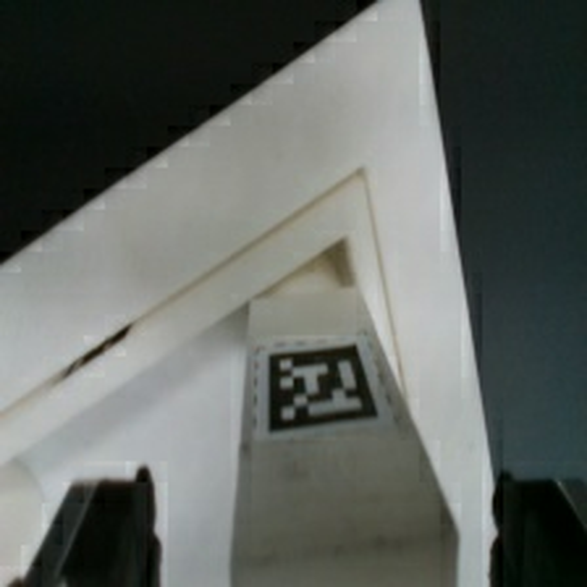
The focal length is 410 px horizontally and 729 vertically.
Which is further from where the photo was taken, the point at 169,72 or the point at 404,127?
the point at 169,72

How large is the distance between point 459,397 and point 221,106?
86 millimetres

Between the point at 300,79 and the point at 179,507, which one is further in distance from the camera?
the point at 179,507

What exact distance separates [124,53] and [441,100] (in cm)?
9.9

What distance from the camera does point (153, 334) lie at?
0.111 metres

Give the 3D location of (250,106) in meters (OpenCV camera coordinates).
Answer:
(-0.012, -0.025, 0.102)

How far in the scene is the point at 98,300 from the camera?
0.354 feet

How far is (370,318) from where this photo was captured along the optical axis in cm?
10.2

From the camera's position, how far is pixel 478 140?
13.6 centimetres

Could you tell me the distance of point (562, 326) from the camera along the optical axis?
149 millimetres

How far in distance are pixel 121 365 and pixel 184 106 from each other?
0.048 metres

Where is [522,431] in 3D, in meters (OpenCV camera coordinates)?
(0.084, 0.030, 0.155)

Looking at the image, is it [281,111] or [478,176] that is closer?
[281,111]

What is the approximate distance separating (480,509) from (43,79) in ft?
0.494

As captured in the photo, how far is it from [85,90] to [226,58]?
4.3 centimetres

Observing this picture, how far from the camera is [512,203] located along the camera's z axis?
14.0 centimetres

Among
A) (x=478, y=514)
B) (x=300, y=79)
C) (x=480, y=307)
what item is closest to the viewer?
(x=300, y=79)

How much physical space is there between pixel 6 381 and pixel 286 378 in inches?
3.09

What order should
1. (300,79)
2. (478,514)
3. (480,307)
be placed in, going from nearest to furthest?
(300,79) < (478,514) < (480,307)

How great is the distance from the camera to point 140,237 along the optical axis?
0.347 feet

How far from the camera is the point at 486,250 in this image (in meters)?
0.142

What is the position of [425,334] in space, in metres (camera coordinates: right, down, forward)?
(0.035, 0.007, 0.114)

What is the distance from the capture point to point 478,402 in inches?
4.66
